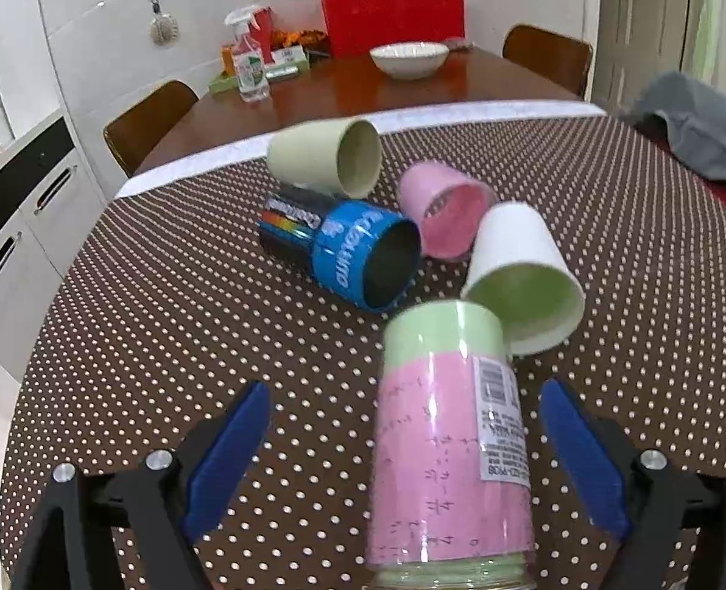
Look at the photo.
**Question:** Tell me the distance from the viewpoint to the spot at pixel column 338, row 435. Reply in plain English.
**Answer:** 20.7 centimetres or so.

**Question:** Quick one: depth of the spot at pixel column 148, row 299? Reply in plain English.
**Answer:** Close to 31.2 centimetres.

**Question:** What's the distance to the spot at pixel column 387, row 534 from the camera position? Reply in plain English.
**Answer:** It's roughly 11.6 centimetres from the lens.

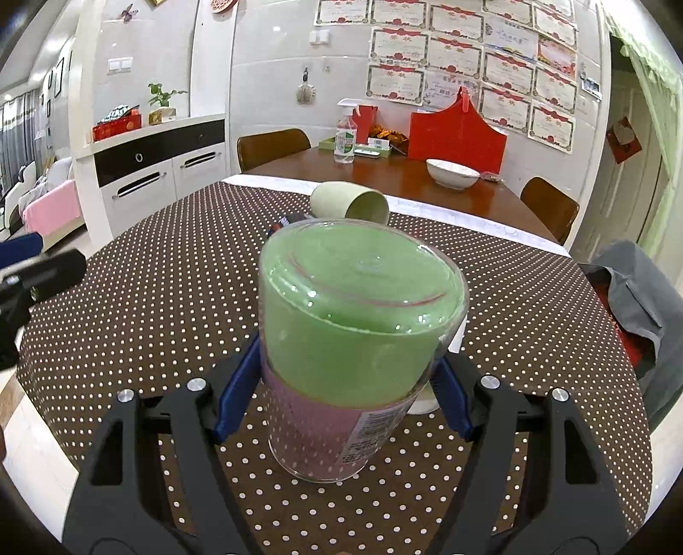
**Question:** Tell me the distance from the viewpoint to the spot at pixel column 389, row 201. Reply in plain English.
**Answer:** 51.6 centimetres or so.

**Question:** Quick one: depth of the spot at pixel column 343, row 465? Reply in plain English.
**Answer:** Close to 10.1 centimetres.

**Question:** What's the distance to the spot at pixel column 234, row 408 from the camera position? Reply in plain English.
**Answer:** It's roughly 7.2 centimetres from the lens.

